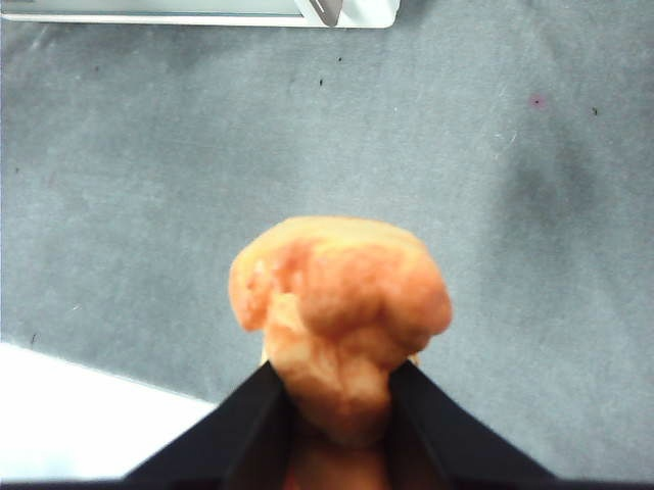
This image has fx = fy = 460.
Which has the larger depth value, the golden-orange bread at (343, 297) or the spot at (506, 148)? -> spot at (506, 148)
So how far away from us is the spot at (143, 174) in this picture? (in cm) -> 39.4
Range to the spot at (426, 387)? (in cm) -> 9.2
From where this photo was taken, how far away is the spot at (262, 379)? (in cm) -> 9.7
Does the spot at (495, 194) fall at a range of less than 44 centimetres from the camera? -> yes
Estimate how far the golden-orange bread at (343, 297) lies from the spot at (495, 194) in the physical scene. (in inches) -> 10.0
